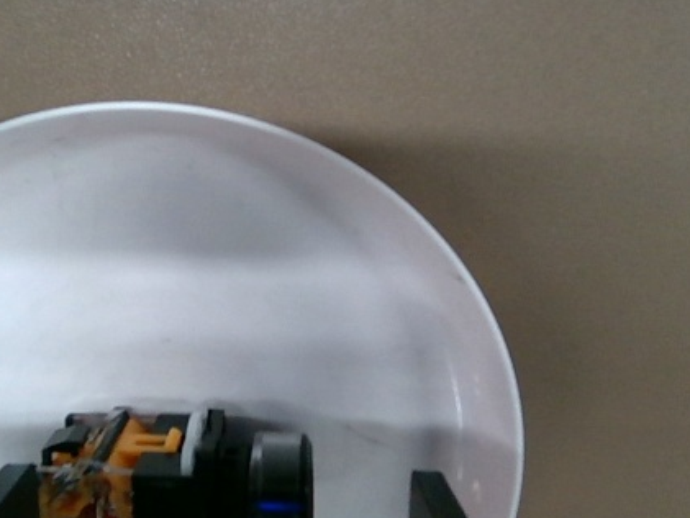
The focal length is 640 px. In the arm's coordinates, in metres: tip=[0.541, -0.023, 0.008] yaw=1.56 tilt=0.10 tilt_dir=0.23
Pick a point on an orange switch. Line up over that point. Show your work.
Orange switch: at (172, 495)
Spot straight below the gripper: (229, 485)
Offset right in the image: about -0.012 m
Offset up in the image: about 0.008 m
Image right, in the arm's axes = (cos(yaw), sin(yaw)) = (cos(1.56), sin(1.56)) = (0.011, 1.000)
Image up, in the arm's axes = (-sin(yaw), cos(yaw)) = (-1.000, 0.011)
Move = offset right * image right + offset up * image up = -0.012 * (0.011, 1.000) + 0.008 * (-1.000, 0.011) = (-0.008, -0.012) m
Target = tip + move = (0.541, -0.023) + (-0.008, -0.012) = (0.533, -0.035) m
Distance to move = sqrt((-0.008)^2 + (-0.012)^2) = 0.014 m
Lined up to begin with (within 0.02 m)? 0.014 < 0.02, so yes
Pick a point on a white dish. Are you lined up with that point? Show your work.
White dish: at (138, 271)
Spot straight below the gripper: (229, 485)
Offset right in the image: about -0.023 m
Offset up in the image: about 0.055 m
Image right, in the arm's axes = (cos(yaw), sin(yaw)) = (cos(1.56), sin(1.56)) = (0.011, 1.000)
Image up, in the arm's axes = (-sin(yaw), cos(yaw)) = (-1.000, 0.011)
Move = offset right * image right + offset up * image up = -0.023 * (0.011, 1.000) + 0.055 * (-1.000, 0.011) = (-0.055, -0.022) m
Target = tip + move = (0.541, -0.023) + (-0.055, -0.022) = (0.486, -0.045) m
Distance to move = sqrt((-0.055)^2 + (-0.022)^2) = 0.059 m
Lined up (within 0.02 m)? 0.059 >= 0.02, so no
